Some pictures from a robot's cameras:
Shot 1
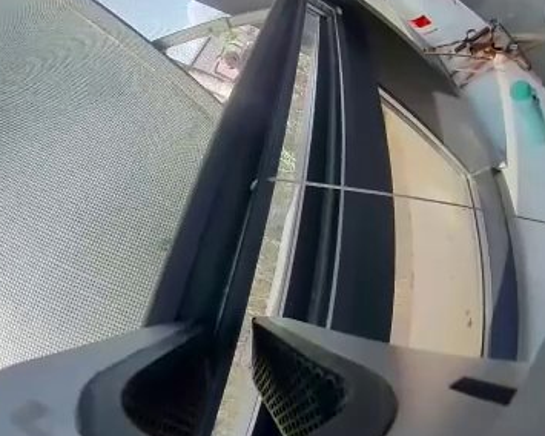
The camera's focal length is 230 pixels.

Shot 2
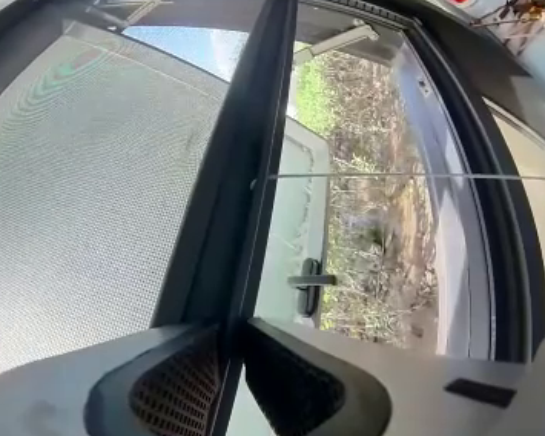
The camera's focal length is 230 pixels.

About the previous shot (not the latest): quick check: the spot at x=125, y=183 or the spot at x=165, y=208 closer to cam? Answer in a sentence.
The spot at x=125, y=183 sits closer.
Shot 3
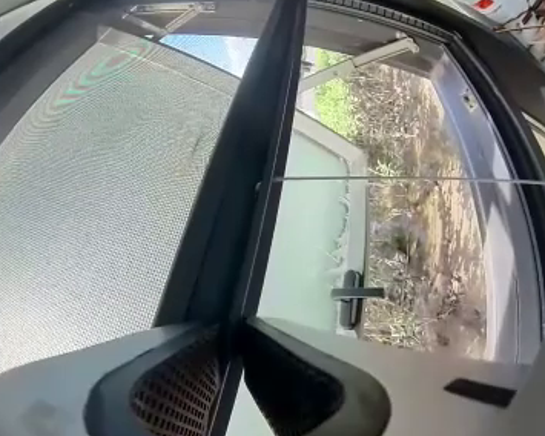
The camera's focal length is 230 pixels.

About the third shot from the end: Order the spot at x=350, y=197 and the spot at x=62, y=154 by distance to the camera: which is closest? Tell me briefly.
the spot at x=350, y=197
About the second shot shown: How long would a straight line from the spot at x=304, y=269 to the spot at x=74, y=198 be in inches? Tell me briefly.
approx 18.4 inches
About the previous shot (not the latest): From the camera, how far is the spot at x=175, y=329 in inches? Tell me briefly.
Estimated at 3.3 inches.
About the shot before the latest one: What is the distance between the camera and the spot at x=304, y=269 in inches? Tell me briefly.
19.9 inches from the camera.
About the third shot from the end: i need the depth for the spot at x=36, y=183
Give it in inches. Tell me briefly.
Roughly 10.2 inches from the viewpoint.
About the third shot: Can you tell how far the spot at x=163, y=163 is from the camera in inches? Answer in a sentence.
The camera is 15.0 inches from the spot at x=163, y=163.
